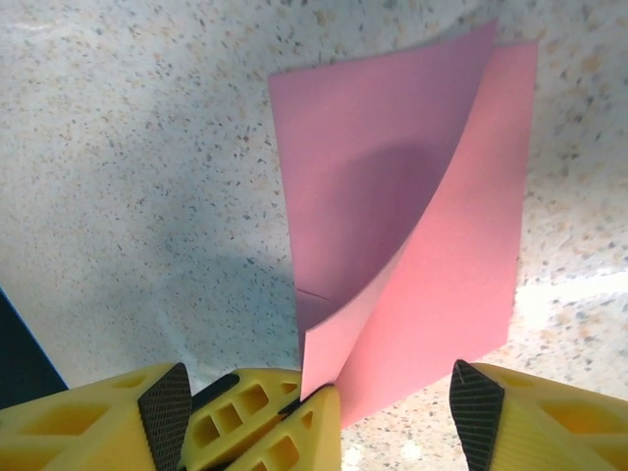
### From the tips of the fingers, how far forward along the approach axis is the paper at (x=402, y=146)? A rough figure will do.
7 cm

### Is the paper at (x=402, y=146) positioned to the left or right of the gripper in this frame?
Right

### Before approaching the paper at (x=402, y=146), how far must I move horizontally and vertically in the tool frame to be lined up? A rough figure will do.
3 cm right / 4 cm up

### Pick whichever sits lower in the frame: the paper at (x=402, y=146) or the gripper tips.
The gripper tips

